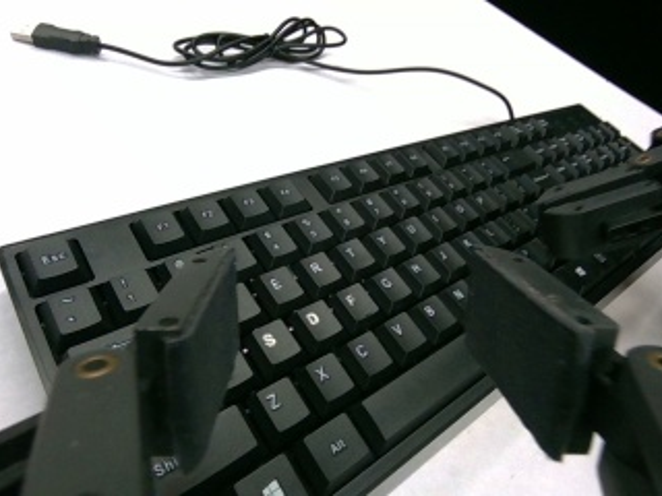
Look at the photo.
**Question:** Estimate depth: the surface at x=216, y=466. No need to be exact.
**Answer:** The depth is 12 centimeters.

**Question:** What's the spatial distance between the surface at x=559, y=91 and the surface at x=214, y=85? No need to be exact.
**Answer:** It's about 35 centimeters.

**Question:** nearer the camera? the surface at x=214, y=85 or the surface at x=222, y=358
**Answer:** Looks like the surface at x=222, y=358.

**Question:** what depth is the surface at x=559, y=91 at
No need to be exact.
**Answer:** The depth is 45 centimeters.

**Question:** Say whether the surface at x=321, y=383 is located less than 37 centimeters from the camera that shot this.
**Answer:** Yep

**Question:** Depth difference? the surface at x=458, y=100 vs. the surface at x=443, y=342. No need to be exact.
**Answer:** 19 centimeters farther.

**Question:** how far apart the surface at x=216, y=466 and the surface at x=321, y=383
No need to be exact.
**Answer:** It comes to 4 centimeters.

